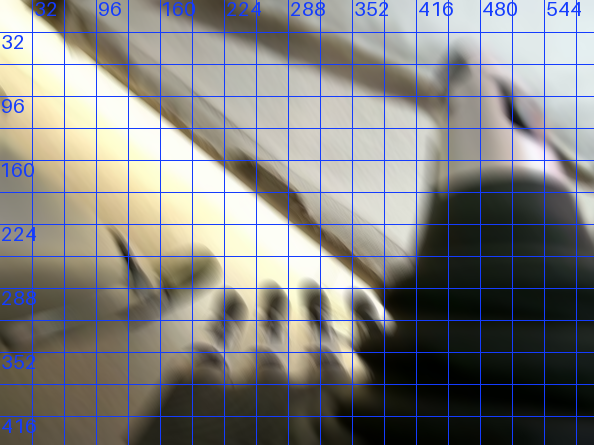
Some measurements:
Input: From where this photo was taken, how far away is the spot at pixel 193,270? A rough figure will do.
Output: 53 cm
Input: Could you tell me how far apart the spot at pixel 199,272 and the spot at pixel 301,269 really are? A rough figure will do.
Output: 21 cm
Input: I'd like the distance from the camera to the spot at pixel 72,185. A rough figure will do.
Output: 50 cm
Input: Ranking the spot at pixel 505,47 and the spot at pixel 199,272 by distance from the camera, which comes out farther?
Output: the spot at pixel 199,272
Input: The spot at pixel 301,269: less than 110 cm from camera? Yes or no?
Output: yes
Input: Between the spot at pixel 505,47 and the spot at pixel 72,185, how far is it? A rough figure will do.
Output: 64 cm
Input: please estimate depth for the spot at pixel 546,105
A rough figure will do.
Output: 30 cm
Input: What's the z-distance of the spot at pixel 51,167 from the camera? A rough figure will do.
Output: 49 cm
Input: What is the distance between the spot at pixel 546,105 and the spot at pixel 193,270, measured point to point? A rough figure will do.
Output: 55 cm
